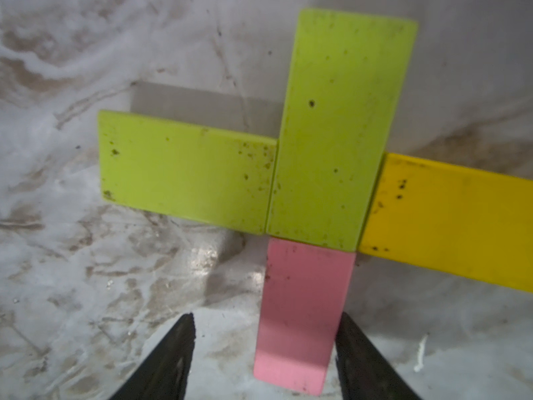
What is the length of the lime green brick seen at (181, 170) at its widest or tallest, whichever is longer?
I'd say 5.8 centimeters.

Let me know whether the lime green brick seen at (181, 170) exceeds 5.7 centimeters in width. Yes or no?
no

